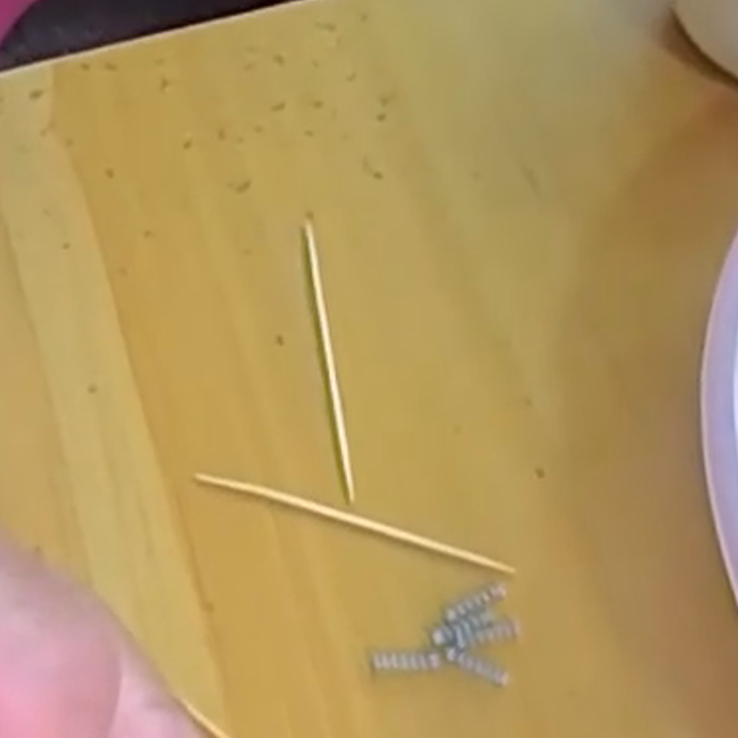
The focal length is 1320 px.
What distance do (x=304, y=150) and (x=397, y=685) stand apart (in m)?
0.120

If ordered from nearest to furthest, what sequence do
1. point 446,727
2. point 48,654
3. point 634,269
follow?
point 48,654, point 446,727, point 634,269

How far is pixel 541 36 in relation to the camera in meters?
0.301

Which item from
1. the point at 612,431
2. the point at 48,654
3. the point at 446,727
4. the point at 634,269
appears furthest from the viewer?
the point at 634,269

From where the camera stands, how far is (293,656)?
22.7 centimetres

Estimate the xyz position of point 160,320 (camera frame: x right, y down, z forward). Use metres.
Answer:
(-0.042, -0.010, 0.264)

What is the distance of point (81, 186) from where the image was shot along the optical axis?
285mm

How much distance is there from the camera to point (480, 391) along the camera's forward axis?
0.830 feet

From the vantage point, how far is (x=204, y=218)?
0.915 ft

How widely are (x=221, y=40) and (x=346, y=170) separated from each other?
4.9cm

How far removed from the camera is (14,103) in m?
0.294

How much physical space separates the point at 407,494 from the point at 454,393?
2.3 cm

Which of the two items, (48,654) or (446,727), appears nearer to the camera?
(48,654)

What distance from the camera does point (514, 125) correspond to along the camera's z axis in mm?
287

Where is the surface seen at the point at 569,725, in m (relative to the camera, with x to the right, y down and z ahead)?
(0.033, 0.060, 0.219)

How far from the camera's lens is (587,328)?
0.260 metres

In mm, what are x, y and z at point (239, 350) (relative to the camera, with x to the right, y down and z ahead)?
(-26, -4, 260)

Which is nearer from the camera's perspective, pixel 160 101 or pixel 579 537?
pixel 579 537

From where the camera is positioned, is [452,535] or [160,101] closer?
[452,535]

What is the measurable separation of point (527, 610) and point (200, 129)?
0.423 feet

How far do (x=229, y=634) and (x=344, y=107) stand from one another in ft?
0.400

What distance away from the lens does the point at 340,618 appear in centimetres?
23.0

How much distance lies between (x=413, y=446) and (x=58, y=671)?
0.481ft
